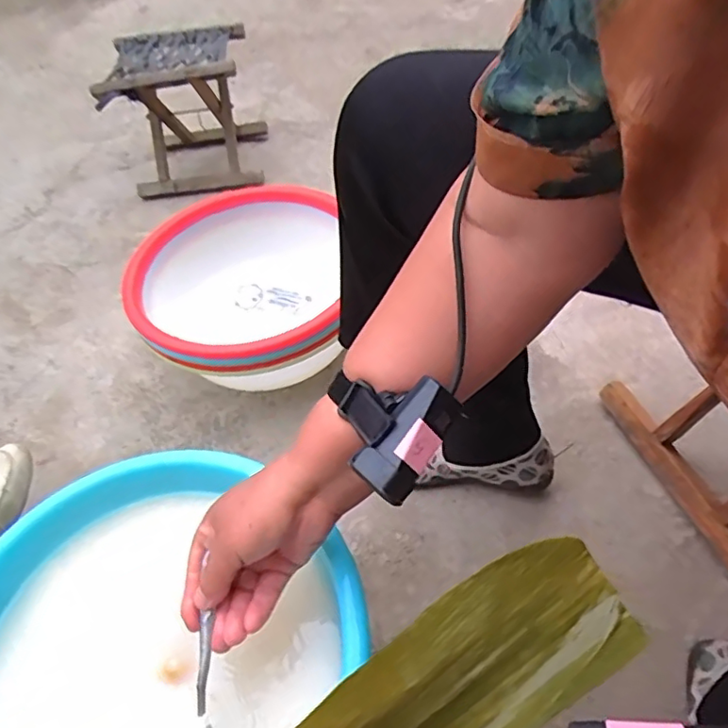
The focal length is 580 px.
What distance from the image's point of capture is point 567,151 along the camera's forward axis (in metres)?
0.290

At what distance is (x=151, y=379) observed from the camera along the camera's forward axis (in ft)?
3.182

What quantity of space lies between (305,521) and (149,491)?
207 millimetres

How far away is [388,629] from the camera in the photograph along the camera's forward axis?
67.8 centimetres

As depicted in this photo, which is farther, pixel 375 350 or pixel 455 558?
pixel 455 558

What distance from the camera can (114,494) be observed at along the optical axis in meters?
0.514

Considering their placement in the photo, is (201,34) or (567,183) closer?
(567,183)

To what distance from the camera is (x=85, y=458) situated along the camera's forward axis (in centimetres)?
87.6

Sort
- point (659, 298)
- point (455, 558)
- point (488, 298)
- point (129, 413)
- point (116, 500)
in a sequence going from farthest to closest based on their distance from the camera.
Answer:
point (129, 413) → point (455, 558) → point (116, 500) → point (488, 298) → point (659, 298)

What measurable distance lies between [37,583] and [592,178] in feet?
1.718

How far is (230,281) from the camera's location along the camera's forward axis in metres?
1.030

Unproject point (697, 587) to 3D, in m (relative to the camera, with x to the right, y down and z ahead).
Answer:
(0.398, 0.266, 0.691)

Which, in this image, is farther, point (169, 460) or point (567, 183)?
point (169, 460)

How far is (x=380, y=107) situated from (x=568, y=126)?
0.250 meters

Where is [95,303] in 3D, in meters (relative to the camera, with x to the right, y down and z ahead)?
(-0.512, -0.116, 1.105)

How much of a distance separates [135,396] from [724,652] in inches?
33.95

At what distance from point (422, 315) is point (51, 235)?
3.951 feet

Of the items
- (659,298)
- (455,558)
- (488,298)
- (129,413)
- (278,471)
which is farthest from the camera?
(129,413)

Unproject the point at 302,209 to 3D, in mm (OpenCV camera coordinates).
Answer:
(-111, -278, 1045)

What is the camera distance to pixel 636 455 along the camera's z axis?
2.648ft

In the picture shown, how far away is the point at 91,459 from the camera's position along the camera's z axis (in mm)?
878

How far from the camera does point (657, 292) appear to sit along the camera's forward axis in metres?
0.299

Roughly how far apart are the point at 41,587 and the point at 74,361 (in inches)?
23.60
